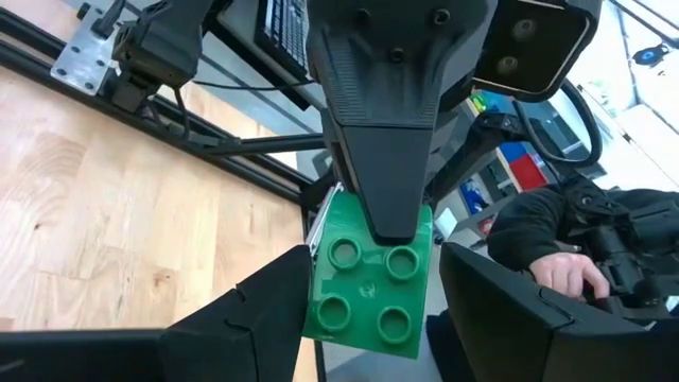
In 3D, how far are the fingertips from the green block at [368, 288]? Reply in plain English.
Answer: Right now, the green block at [368, 288] is 1.5 centimetres from the gripper tips.
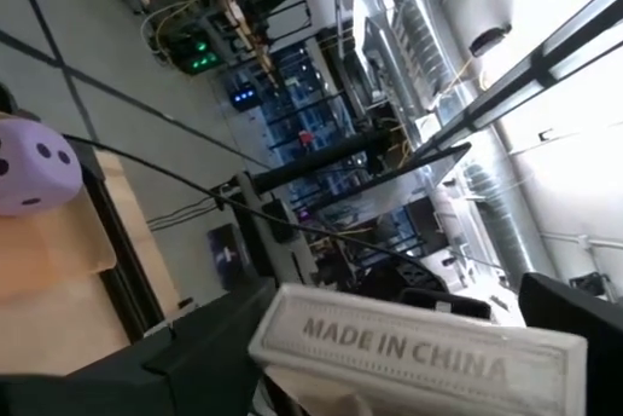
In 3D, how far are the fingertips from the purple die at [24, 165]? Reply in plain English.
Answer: Right now, the purple die at [24, 165] is 45.0 centimetres from the gripper tips.
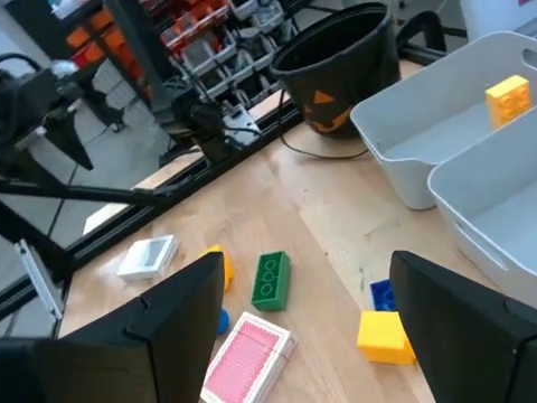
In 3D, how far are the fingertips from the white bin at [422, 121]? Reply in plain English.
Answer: Right now, the white bin at [422, 121] is 41.2 centimetres from the gripper tips.
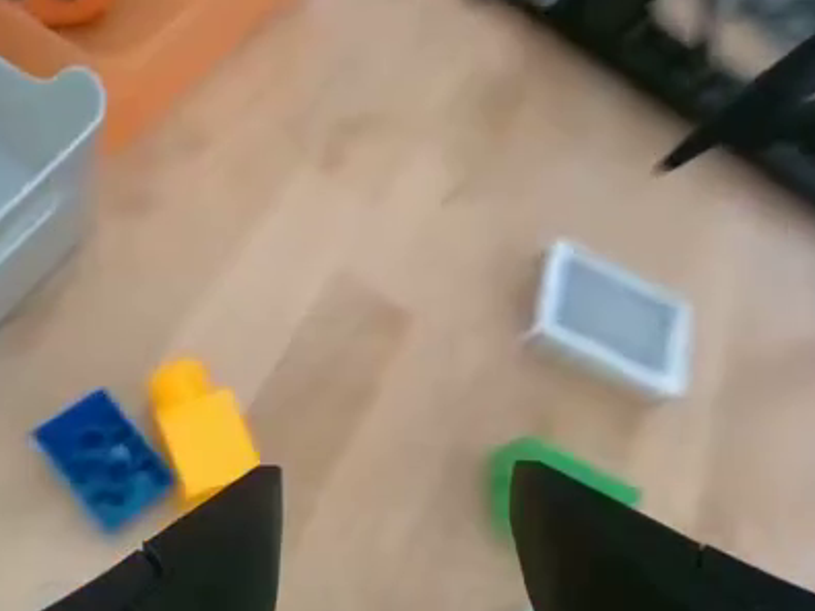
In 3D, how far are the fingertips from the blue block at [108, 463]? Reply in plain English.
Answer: Right now, the blue block at [108, 463] is 17.6 centimetres from the gripper tips.
